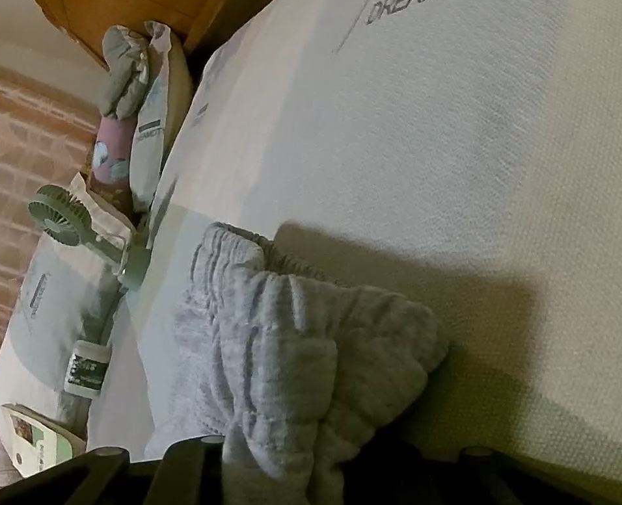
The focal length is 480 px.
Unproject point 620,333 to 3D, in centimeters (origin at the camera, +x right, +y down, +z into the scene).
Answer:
(6.2, 1.4, 8.1)

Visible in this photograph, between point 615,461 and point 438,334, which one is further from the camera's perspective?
point 438,334

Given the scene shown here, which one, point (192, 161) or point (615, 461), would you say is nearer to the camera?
point (615, 461)

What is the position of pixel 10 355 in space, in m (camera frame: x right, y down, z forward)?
(-0.627, 0.200, 0.852)

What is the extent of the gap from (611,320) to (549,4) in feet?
0.334

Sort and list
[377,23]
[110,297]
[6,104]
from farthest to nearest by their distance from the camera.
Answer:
[6,104], [110,297], [377,23]

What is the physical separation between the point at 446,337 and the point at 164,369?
0.322m

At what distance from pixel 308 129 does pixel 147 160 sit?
0.754 metres

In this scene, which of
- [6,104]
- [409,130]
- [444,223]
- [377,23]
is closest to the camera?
[444,223]

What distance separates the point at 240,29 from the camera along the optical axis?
71.5 cm

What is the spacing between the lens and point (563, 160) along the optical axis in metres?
0.106

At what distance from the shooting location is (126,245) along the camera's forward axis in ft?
2.229

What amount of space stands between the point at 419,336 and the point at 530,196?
0.153ft

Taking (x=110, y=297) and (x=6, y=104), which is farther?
(x=6, y=104)

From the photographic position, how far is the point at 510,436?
9.4cm

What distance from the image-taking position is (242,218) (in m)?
0.323

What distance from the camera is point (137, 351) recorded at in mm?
516

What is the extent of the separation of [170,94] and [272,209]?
765mm

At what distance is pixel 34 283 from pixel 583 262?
3.130ft

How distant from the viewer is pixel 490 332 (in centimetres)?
11.0

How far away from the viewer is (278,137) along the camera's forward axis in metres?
0.313

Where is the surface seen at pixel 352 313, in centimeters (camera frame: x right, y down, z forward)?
(0.9, 1.3, 10.3)

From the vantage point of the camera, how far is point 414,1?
0.660 feet
